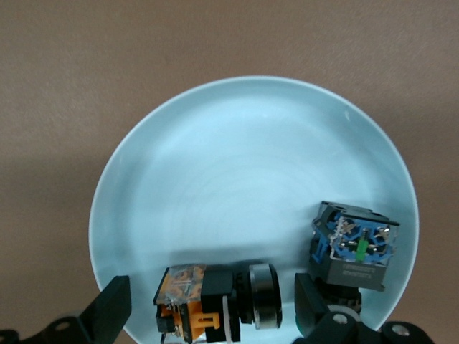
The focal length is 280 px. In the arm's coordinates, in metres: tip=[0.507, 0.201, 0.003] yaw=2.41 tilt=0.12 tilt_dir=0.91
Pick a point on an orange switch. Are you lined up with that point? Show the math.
Orange switch: pixel (216, 300)
Spot straight below the gripper: (214, 280)
Error right in the picture ≈ 0.001 m
Error up in the picture ≈ 0.001 m
Picture right, in the arm's axes = (cos(yaw), sin(yaw)) = (cos(2.41), sin(2.41)) = (-0.744, 0.668)
Picture up, in the arm's axes = (-sin(yaw), cos(yaw)) = (-0.668, -0.744)
Move = error right × picture right + error up × picture up = 0.001 × (-0.744, 0.668) + 0.001 × (-0.668, -0.744) = (-0.001, 0.000) m
Target = tip + move = (0.507, 0.201) + (-0.001, 0.000) = (0.506, 0.201) m
Length of the move = √((-0.001)² + 0.000²) = 0.001 m
Lined up (within 0.02 m)? 0.001 < 0.02, so yes
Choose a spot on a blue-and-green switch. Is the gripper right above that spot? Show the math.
Blue-and-green switch: pixel (353, 247)
Spot straight below the gripper: (214, 280)
Error right in the picture ≈ 0.075 m
Error up in the picture ≈ 0.026 m
Picture right, in the arm's axes = (cos(yaw), sin(yaw)) = (cos(2.41), sin(2.41)) = (-0.744, 0.668)
Picture up, in the arm's axes = (-sin(yaw), cos(yaw)) = (-0.668, -0.744)
Move = error right × picture right + error up × picture up = 0.075 × (-0.744, 0.668) + 0.026 × (-0.668, -0.744) = (-0.073, 0.031) m
Target = tip + move = (0.507, 0.201) + (-0.073, 0.031) = (0.434, 0.232) m
Length of the move = √((-0.073)² + 0.031²) = 0.079 m
Lined up (within 0.02 m)? 0.079 ≥ 0.02, so no
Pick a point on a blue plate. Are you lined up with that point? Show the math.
Blue plate: pixel (237, 137)
Spot straight below the gripper: (214, 280)
Error right in the picture ≈ 0.015 m
Error up in the picture ≈ 0.082 m
Picture right, in the arm's axes = (cos(yaw), sin(yaw)) = (cos(2.41), sin(2.41)) = (-0.744, 0.668)
Picture up, in the arm's axes = (-sin(yaw), cos(yaw)) = (-0.668, -0.744)
Move = error right × picture right + error up × picture up = 0.015 × (-0.744, 0.668) + 0.082 × (-0.668, -0.744) = (-0.066, -0.051) m
Target = tip + move = (0.507, 0.201) + (-0.066, -0.051) = (0.441, 0.150) m
Length of the move = √((-0.066)² + (-0.051)²) = 0.083 m
Lined up (within 0.02 m)? 0.083 ≥ 0.02, so no
